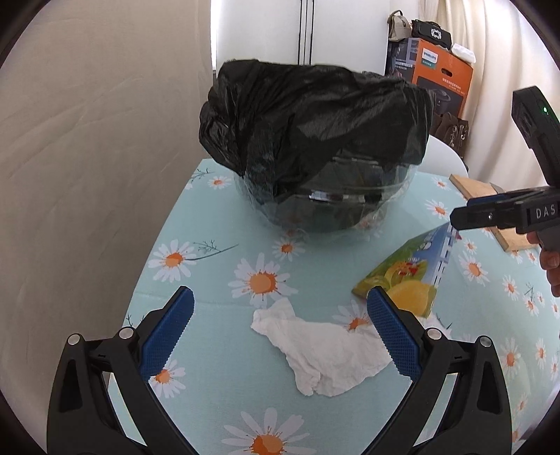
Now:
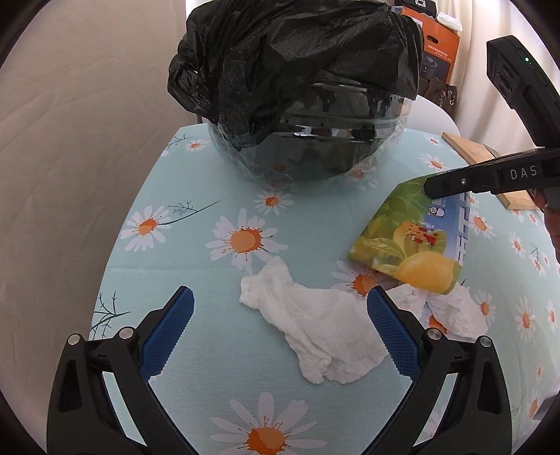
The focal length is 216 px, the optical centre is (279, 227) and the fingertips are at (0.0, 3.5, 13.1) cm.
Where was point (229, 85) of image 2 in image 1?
[258, 151]
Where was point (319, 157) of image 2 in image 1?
[331, 212]
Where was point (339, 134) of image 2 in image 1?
[349, 199]
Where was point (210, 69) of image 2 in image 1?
[240, 128]
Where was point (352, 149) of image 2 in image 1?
[360, 209]
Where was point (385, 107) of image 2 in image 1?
[392, 176]
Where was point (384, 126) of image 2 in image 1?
[390, 190]
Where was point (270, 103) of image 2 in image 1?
[293, 173]
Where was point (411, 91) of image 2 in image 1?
[418, 157]
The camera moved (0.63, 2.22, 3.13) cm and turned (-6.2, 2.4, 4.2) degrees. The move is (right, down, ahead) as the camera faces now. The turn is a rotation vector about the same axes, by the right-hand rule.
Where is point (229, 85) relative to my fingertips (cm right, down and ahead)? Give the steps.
In image 1: (258, 151)
Lens distortion: too large to triangulate
Estimated depth: about 12.4 cm
Right of the camera: about -3.5 cm
Down from the camera: about -9.9 cm
Offset = (right, down, depth) - fingertips = (-3.5, -9.9, 12.4) - (0.0, 3.5, 13.1) = (-3.5, -13.4, -0.7) cm
Would the fingertips close on that exact spot? no
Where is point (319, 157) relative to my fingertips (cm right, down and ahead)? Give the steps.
In image 1: (331, 212)
Lens distortion: too large to triangulate
Estimated depth: about 17.2 cm
Right of the camera: about 3.4 cm
Down from the camera: about -5.9 cm
Offset = (right, down, depth) - fingertips = (3.4, -5.9, 17.2) - (0.0, 3.5, 13.1) = (3.4, -9.4, 4.1) cm
Would the fingertips close on that exact spot? no
